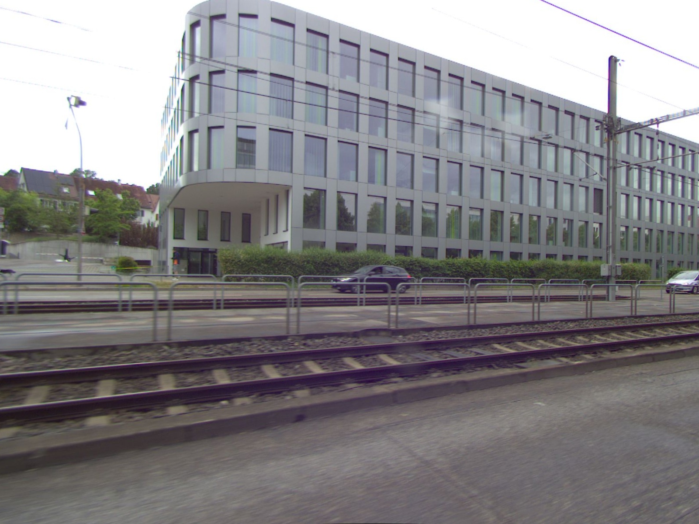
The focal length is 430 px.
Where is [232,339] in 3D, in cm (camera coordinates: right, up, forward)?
(-197, -126, 739)

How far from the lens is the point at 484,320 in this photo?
10247 millimetres

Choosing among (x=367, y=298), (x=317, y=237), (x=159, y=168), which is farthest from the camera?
(x=159, y=168)

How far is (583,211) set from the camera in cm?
4371

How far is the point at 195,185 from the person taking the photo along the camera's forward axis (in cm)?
3083

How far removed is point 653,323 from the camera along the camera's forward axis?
37.5ft

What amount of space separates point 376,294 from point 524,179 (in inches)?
1039

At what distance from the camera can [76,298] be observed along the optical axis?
13.3 meters

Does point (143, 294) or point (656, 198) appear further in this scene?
point (656, 198)

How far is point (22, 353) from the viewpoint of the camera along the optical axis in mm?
6146

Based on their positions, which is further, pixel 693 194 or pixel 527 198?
pixel 693 194

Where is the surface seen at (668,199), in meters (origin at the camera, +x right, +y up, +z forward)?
(40.20, 7.63, 52.05)

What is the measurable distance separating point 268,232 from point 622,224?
4020 cm

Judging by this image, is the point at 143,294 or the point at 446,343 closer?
the point at 446,343

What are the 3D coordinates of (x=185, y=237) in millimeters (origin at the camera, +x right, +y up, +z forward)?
(-15422, 2212, 41749)

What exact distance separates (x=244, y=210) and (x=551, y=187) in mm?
31005

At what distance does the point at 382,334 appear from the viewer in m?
8.81

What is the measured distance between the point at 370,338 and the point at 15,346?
5568 millimetres

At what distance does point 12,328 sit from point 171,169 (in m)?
31.0

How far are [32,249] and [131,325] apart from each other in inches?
1906

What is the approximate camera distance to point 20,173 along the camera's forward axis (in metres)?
76.4

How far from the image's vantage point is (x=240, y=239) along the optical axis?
44.2 metres

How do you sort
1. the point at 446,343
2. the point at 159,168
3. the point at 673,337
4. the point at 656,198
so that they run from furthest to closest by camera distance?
the point at 656,198 > the point at 159,168 > the point at 673,337 > the point at 446,343
